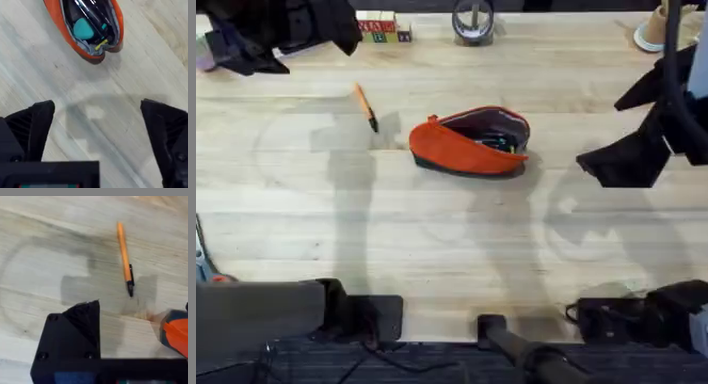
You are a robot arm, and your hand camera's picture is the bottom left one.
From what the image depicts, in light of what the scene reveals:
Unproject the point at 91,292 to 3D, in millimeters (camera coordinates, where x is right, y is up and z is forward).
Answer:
(-4, -5, 377)

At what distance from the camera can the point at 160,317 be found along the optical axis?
398 mm

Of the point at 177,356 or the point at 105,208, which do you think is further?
the point at 177,356

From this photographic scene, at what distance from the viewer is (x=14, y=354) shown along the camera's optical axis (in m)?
0.38

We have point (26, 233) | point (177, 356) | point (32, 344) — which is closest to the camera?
point (26, 233)

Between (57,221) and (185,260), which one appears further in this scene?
(185,260)

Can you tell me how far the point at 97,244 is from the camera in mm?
368

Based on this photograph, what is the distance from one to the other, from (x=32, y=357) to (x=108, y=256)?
25.0cm

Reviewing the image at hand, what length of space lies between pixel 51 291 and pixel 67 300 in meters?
0.04

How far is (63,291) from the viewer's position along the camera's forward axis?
1.219 feet

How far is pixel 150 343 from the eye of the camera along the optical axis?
403mm

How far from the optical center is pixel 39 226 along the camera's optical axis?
1.161 ft

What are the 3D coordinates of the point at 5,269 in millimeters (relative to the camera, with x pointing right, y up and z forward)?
(-162, 38, 356)

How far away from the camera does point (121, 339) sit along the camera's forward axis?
0.40 m

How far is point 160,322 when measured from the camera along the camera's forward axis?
1.312 ft

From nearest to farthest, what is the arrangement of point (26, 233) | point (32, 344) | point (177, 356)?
point (26, 233) < point (32, 344) < point (177, 356)

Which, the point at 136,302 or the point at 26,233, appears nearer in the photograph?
the point at 26,233

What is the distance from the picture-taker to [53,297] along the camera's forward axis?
37.1cm

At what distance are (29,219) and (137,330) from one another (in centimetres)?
30.0

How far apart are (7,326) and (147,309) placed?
279 millimetres

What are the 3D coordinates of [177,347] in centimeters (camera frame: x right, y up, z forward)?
(16.3, -11.2, 36.5)

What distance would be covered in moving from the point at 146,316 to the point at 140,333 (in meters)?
0.04

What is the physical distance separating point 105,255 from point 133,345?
7.78 inches
